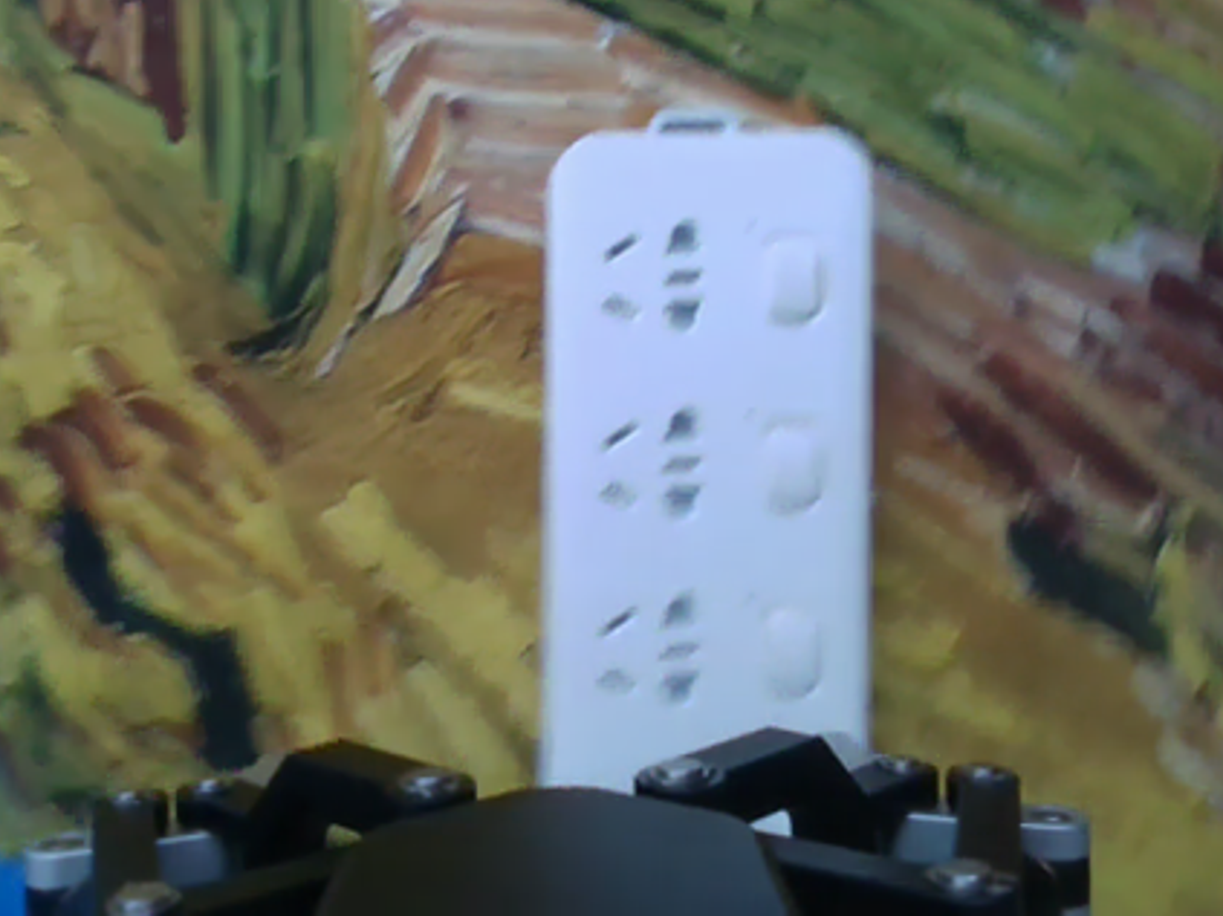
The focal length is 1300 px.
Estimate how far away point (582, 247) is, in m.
0.289
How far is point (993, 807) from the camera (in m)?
0.142
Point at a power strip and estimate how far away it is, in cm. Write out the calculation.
Location: (706, 255)
Opposite edges: (547, 449), (868, 454)
Size in the image = √((868 - 547)² + (454 - 449)²) = 321 px
Real size ≈ 7.2 cm
Distance = focal length · real size / size in the image = 1300 · 7.2 / 321 = 29.2 cm
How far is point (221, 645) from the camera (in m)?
0.315
